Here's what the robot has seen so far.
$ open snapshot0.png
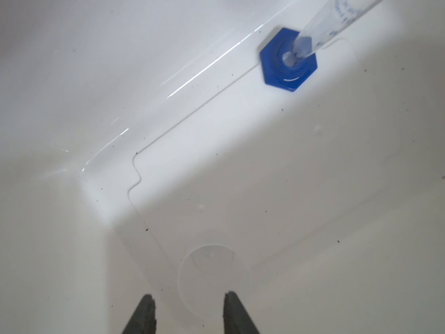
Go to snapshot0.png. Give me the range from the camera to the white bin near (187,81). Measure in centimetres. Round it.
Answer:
18cm.
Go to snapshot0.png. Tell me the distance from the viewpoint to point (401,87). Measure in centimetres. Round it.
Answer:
20cm.
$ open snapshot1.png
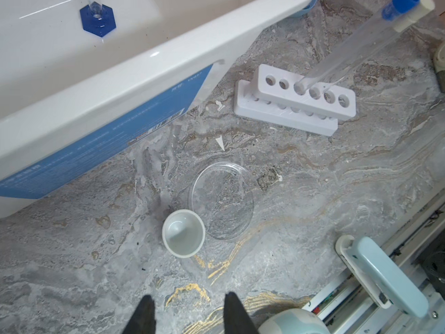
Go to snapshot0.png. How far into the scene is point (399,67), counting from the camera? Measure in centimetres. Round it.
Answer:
20cm.
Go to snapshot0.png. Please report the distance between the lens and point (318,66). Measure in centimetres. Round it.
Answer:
20cm.
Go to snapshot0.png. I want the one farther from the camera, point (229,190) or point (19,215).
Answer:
Point (229,190).
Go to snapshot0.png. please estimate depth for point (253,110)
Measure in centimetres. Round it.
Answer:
19cm.
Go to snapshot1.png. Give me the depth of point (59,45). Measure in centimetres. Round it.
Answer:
25cm.
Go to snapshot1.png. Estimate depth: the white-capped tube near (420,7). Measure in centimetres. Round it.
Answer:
21cm.
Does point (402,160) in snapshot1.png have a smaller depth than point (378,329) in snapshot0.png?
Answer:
No.
